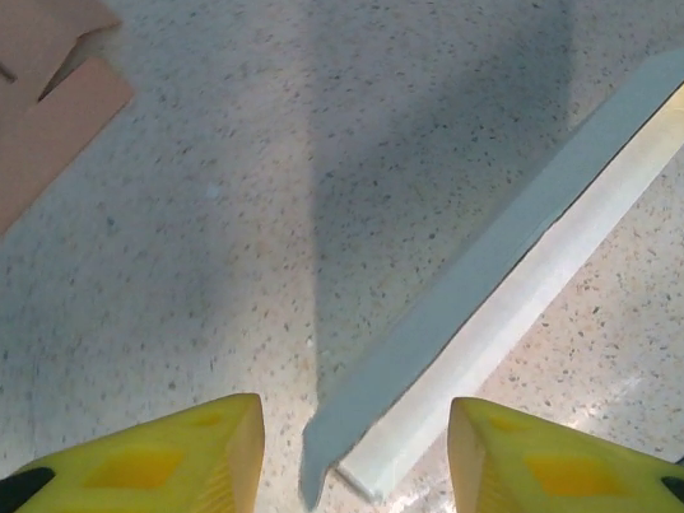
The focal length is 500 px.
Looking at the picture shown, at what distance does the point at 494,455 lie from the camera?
70mm

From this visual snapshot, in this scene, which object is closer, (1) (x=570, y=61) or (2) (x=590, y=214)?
(2) (x=590, y=214)

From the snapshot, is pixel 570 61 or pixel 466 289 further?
pixel 570 61

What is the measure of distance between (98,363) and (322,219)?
15.5 centimetres

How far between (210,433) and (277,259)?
228 mm

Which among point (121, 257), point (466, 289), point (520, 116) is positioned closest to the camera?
point (466, 289)

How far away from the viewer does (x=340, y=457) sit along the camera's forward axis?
0.481ft

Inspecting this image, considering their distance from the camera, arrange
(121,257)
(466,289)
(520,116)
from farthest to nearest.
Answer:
(520,116), (121,257), (466,289)

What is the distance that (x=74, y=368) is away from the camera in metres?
0.287

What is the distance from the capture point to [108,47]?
318mm

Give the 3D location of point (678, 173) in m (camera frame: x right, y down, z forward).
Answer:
(0.222, -0.055, 0.319)

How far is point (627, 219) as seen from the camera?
0.313 meters

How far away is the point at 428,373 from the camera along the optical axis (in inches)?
6.05

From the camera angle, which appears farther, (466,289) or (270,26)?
(270,26)

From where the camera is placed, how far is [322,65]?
12.68 inches

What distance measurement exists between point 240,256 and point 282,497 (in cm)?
13.9

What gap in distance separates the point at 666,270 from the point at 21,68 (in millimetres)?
419

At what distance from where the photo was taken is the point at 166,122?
0.312 metres

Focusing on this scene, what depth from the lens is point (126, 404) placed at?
28.5 cm

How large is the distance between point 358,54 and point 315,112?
0.051m

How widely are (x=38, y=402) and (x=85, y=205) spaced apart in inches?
4.59

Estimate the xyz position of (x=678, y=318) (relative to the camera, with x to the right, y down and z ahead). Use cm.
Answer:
(20.9, 3.9, 30.4)

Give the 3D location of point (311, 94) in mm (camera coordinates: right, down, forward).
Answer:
(-20, -105, 318)
